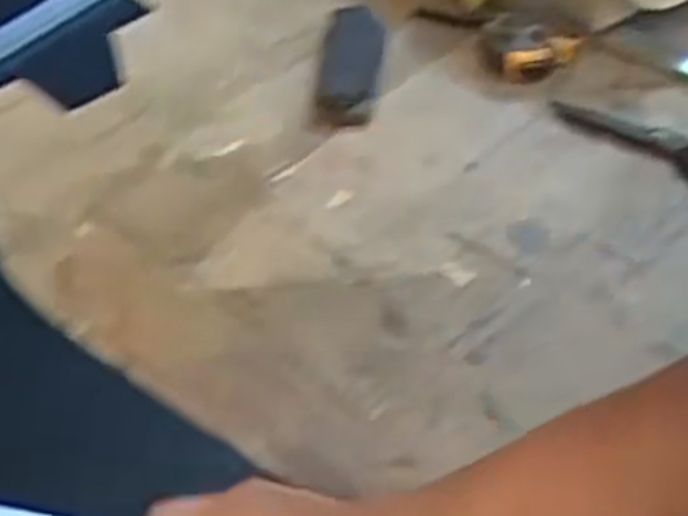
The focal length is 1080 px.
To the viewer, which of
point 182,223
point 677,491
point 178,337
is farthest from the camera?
point 182,223

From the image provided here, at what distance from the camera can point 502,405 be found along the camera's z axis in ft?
2.531

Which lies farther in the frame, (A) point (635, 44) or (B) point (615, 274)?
(A) point (635, 44)

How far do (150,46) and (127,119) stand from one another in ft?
0.326

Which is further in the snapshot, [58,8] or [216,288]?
[58,8]

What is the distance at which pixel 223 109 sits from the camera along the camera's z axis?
1.020 m

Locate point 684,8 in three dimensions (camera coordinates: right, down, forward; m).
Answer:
(0.319, -0.234, 1.007)

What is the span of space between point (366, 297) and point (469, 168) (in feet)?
0.546

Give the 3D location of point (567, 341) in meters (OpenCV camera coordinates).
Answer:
(0.167, 0.063, 0.799)

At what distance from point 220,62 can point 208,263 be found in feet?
0.917

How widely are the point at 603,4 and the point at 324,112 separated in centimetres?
27.6

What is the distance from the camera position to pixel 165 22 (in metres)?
1.077

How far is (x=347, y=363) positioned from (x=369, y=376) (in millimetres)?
26

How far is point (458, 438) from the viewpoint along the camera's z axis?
0.759 meters

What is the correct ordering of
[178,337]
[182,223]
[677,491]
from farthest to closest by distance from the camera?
1. [182,223]
2. [178,337]
3. [677,491]

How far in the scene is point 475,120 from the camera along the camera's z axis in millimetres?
976

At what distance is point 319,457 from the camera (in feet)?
2.492

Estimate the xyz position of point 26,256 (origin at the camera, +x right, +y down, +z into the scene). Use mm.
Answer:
(-258, -1, 878)

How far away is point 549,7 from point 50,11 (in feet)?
1.574

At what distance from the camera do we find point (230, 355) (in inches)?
31.99

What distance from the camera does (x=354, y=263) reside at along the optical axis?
862 millimetres

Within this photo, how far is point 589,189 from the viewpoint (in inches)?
35.84
